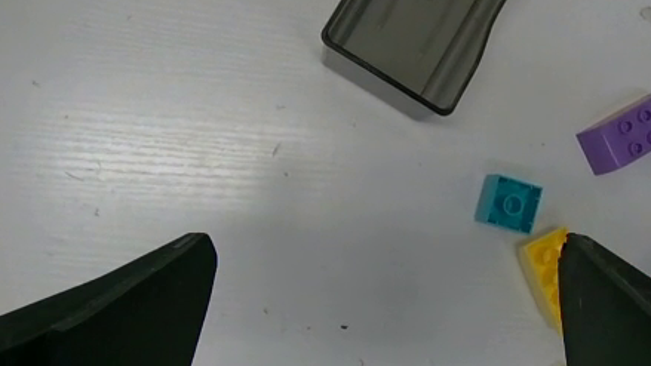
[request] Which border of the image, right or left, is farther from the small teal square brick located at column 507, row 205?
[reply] left
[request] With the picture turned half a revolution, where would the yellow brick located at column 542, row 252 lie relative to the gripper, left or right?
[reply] left
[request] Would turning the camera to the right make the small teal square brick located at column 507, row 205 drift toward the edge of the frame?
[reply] no
